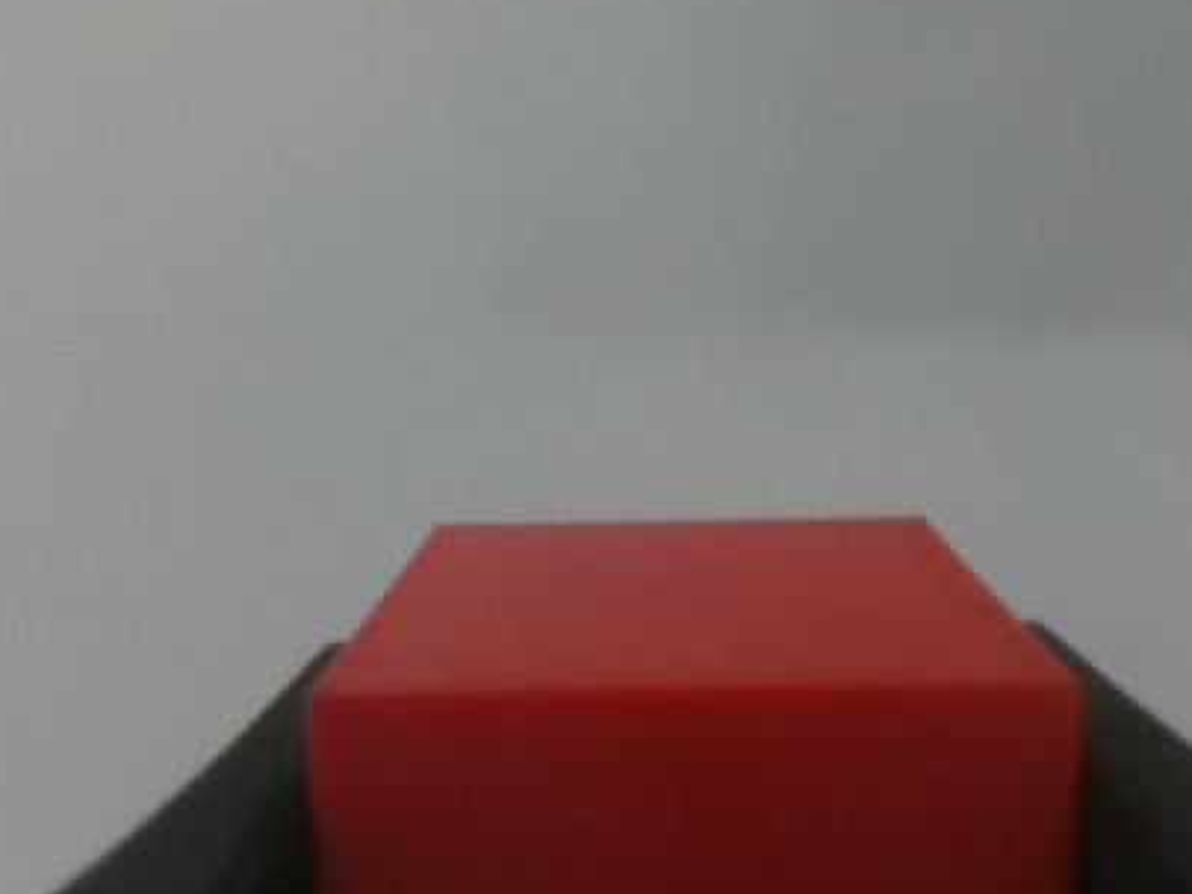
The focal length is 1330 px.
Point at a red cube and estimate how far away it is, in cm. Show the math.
Position in the image: (712, 721)
Edges: (308, 722), (1078, 722)
Span in the image = 1078 - 308 = 770 px
Real span ≈ 5.5 cm
Distance = focal length * real span / span in the image = 1330 * 5.5 / 770 = 9.5 cm
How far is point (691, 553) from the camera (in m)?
0.141
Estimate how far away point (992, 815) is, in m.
0.095
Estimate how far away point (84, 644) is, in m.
0.208
